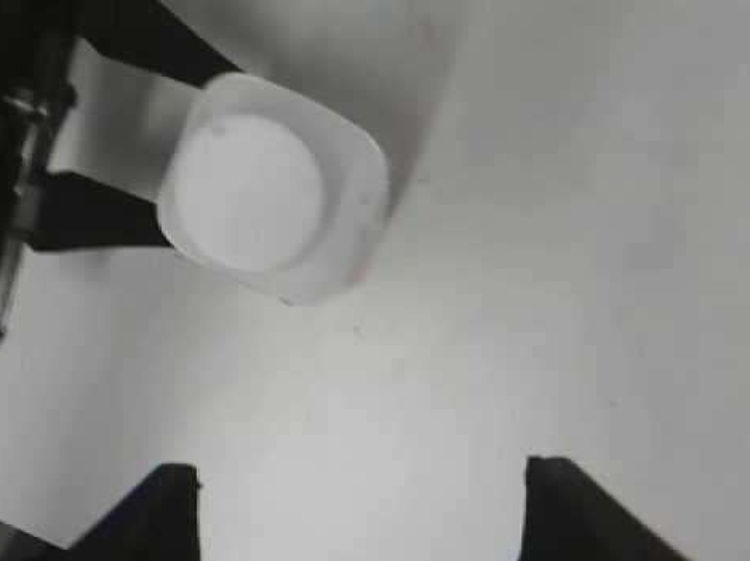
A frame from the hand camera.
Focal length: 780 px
**How far is the fingertip position from the bottle located at (274, 192)?
A) 5.7 cm B) 10.1 cm**
B) 10.1 cm

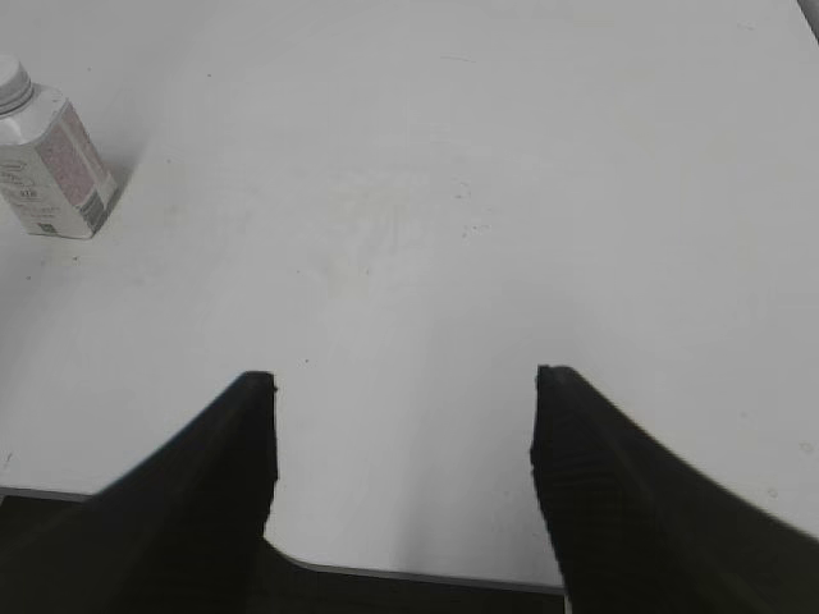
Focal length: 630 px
**How far is the fingertip position from the cap?
A) 35.9 cm B) 69.5 cm**
A) 35.9 cm

